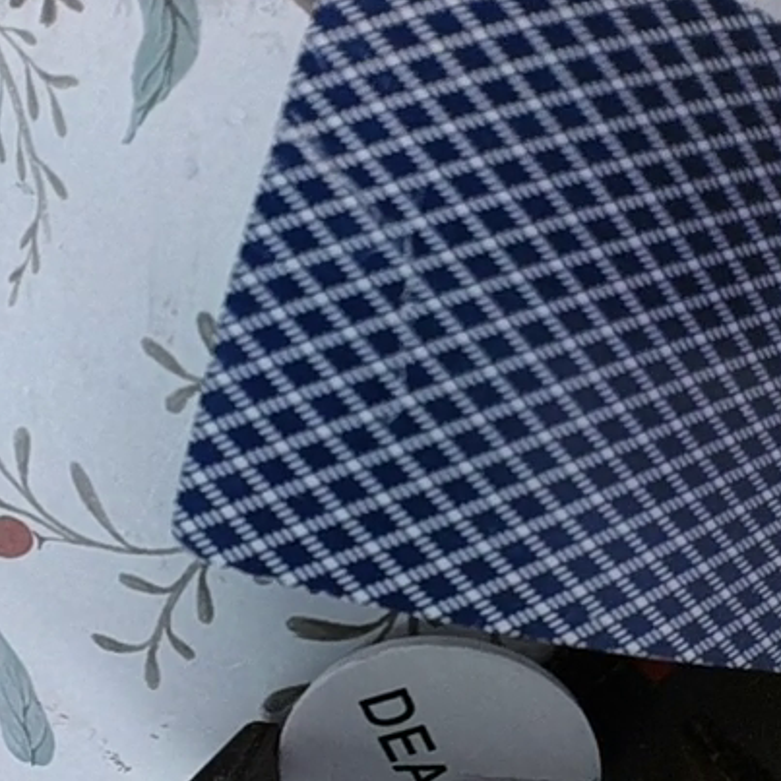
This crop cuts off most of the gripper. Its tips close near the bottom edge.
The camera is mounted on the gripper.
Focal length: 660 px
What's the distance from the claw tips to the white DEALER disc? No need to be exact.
1 centimetre in a straight line.
